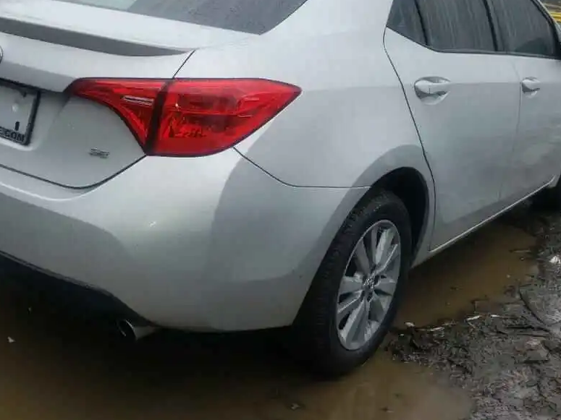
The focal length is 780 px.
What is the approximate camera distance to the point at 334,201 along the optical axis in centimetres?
256

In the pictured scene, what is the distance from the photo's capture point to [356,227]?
8.90ft

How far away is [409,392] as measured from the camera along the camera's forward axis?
10.0 ft

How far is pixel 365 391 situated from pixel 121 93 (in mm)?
1489

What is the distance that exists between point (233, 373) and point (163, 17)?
53.3 inches

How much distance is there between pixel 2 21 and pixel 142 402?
140 cm

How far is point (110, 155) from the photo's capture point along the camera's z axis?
7.47 feet

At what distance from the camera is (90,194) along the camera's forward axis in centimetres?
227

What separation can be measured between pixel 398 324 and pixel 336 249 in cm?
104

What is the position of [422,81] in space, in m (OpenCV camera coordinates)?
(0.54, -0.50, 3.04)

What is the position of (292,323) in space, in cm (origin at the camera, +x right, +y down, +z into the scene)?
(4, 38, 271)

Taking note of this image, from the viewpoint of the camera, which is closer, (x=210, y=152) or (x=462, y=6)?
(x=210, y=152)

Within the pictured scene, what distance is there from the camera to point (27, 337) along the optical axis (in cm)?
305

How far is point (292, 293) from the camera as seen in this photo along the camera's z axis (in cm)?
255

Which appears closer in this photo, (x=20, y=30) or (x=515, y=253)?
(x=20, y=30)

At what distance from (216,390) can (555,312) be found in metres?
1.86

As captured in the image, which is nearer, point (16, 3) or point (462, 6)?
point (16, 3)

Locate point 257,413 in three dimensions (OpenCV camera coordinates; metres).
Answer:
(-0.08, 0.71, 2.79)

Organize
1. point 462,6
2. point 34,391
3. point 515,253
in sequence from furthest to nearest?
1. point 515,253
2. point 462,6
3. point 34,391

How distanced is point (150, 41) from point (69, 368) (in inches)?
50.8

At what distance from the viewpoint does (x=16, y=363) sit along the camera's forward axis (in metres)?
2.87

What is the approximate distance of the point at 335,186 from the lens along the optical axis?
255 cm

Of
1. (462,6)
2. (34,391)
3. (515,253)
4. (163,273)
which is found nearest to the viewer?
(163,273)
